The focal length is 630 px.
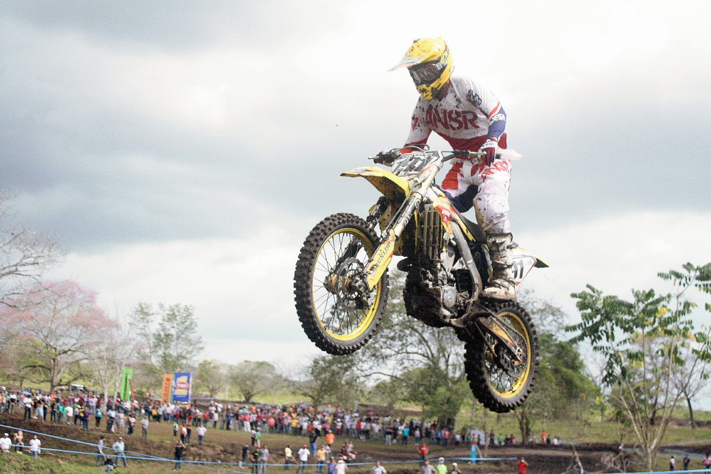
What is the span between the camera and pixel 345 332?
6547 millimetres

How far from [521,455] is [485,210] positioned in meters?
30.5

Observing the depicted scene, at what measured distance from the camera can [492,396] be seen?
7.78 m

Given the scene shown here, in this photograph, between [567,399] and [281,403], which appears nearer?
[567,399]

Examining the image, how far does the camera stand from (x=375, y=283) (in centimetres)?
618

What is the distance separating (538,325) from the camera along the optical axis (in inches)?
1367

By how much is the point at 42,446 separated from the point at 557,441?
3025cm

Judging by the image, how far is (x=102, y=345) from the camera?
43.8 meters

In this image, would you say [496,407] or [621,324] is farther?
[621,324]

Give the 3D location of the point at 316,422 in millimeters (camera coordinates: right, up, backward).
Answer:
(-1881, -8837, -30234)

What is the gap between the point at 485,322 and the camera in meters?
7.60

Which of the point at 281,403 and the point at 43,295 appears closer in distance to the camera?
the point at 43,295

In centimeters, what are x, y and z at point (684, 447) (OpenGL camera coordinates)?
(2101, -1341, -4044)

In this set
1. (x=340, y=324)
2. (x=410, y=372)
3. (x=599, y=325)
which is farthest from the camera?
(x=410, y=372)

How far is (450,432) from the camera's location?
125 ft

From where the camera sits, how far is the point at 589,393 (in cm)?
4053

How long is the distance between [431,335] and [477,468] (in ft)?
26.8

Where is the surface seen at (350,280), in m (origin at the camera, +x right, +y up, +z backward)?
(-0.05, -0.42, -6.05)

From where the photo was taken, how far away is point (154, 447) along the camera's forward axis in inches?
1096

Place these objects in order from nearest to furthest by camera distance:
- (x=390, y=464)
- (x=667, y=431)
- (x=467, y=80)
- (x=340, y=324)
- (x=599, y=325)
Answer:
(x=340, y=324)
(x=467, y=80)
(x=599, y=325)
(x=390, y=464)
(x=667, y=431)

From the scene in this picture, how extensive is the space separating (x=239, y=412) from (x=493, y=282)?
104ft

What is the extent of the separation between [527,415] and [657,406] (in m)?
11.0

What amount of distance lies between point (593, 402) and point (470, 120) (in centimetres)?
3620
